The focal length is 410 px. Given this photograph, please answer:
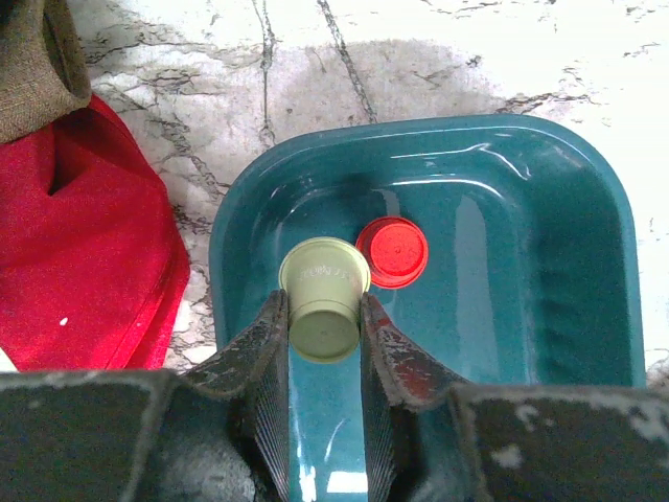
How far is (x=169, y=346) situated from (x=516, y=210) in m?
0.200

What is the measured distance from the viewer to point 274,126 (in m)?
0.218

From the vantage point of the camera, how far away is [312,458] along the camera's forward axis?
224 millimetres

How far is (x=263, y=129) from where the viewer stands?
0.717 feet

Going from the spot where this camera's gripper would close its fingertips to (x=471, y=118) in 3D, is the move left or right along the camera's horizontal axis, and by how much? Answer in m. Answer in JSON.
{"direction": "right", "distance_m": 0.058}

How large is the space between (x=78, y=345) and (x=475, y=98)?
0.248 m

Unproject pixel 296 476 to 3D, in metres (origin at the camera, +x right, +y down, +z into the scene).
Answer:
(-0.021, 0.123, 0.223)

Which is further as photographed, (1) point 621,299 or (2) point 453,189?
(2) point 453,189

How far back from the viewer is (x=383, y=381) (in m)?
0.079

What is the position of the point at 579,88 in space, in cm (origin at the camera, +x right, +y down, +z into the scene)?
(13.0, -8.7, 21.5)

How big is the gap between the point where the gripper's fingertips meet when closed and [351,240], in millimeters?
72

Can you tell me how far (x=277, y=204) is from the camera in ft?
0.677

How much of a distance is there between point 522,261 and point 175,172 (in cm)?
19.1

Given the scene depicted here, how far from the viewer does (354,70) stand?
0.709 ft

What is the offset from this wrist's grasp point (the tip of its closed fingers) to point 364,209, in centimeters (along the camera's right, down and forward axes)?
(2.2, -4.0, 6.5)

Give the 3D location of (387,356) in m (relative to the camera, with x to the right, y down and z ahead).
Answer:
(0.012, 0.023, 0.089)

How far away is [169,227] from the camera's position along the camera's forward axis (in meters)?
0.207

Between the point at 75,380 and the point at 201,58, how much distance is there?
0.221 meters

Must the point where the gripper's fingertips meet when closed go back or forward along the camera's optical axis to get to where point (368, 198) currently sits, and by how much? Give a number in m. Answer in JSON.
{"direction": "forward", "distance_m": 0.064}

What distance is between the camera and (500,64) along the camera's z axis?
215 millimetres

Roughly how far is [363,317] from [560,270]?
12.1 centimetres

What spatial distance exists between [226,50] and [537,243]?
0.191m

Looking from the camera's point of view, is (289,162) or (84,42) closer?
(289,162)

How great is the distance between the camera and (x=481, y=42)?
0.703 feet
